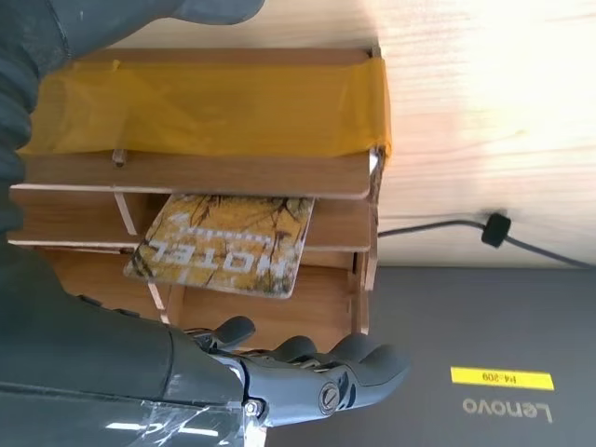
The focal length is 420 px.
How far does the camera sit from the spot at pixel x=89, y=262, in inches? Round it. It's about 10 in away.
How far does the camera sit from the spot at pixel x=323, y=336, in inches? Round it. It's about 9 in away.
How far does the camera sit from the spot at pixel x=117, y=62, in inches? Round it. It's about 7 in away.
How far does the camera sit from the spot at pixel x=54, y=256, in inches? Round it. It's about 10 in away.
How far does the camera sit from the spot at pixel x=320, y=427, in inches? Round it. It's about 13 in away.
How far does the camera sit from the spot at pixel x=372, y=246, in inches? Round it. It's about 7 in away.
